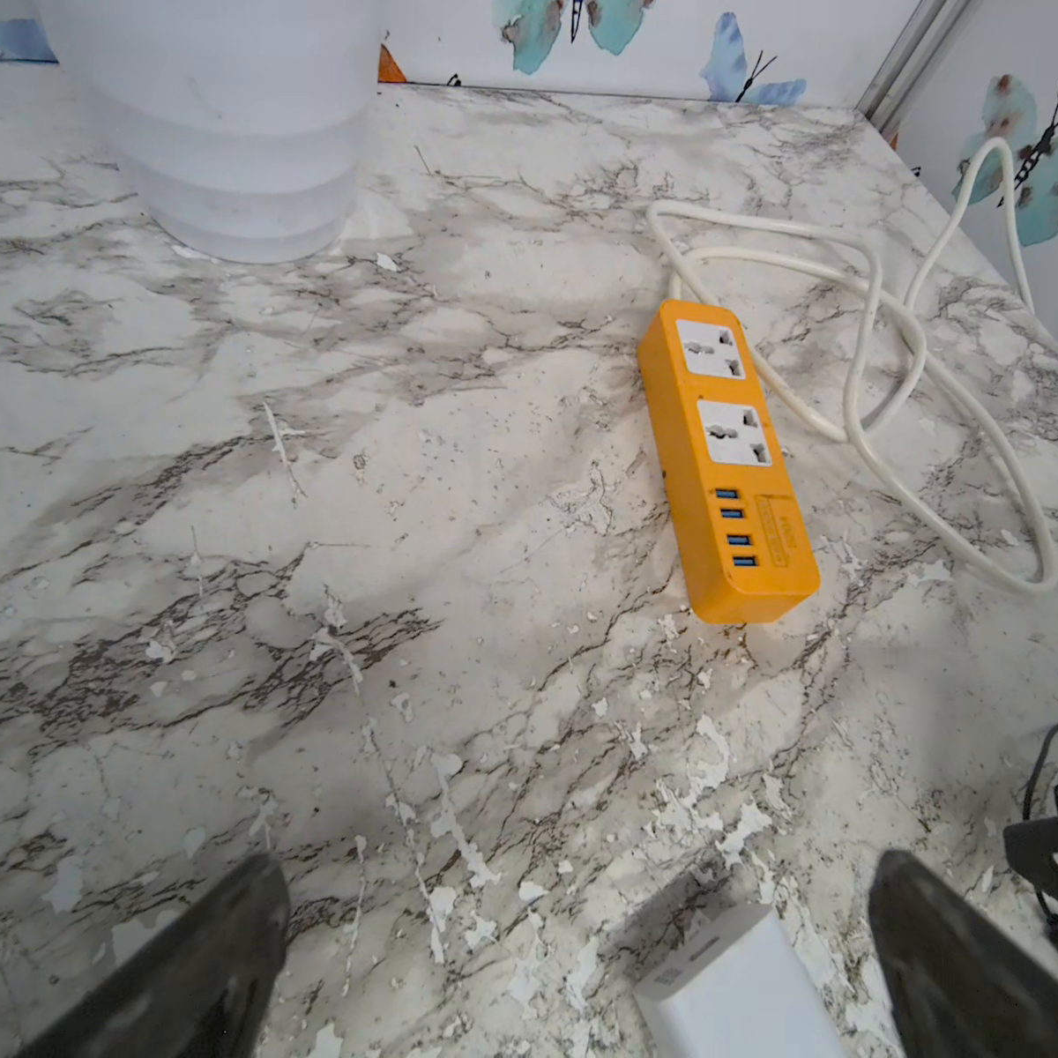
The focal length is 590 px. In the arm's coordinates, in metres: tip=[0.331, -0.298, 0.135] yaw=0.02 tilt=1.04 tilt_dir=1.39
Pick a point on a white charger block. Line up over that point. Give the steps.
White charger block: at (728, 1001)
Spot straight below the gripper: (451, 898)
Error right in the picture ≈ 0.082 m
Error up in the picture ≈ -0.026 m
Picture right, in the arm's axes = (cos(yaw), sin(yaw)) = (cos(0.02), sin(0.02)) = (1.000, 0.020)
Picture up, in the arm's axes = (-sin(yaw), cos(yaw)) = (-0.020, 1.000)
Move = error right * picture right + error up * picture up = 0.082 * (1.000, 0.020) + (-0.026) * (-0.020, 1.000) = (0.083, -0.024) m
New position = tip + move = (0.331, -0.298) + (0.083, -0.024) = (0.414, -0.322) m
Distance to move = sqrt(0.083^2 + (-0.024)^2) = 0.086 m
Lined up to begin with (within 0.02 m)? 0.086 >= 0.02, so no
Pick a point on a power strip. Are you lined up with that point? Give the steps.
Power strip: at (746, 553)
Spot straight below the gripper: (451, 898)
Error right in the picture ≈ 0.107 m
Error up in the picture ≈ 0.119 m
Picture right, in the arm's axes = (cos(yaw), sin(yaw)) = (cos(0.02), sin(0.02)) = (1.000, 0.020)
Picture up, in the arm's axes = (-sin(yaw), cos(yaw)) = (-0.020, 1.000)
Move = error right * picture right + error up * picture up = 0.107 * (1.000, 0.020) + 0.119 * (-0.020, 1.000) = (0.105, 0.121) m
New position = tip + move = (0.331, -0.298) + (0.105, 0.121) = (0.436, -0.177) m
Distance to move = sqrt(0.105^2 + 0.121^2) = 0.160 m
Lined up (within 0.02 m)? 0.160 >= 0.02, so no
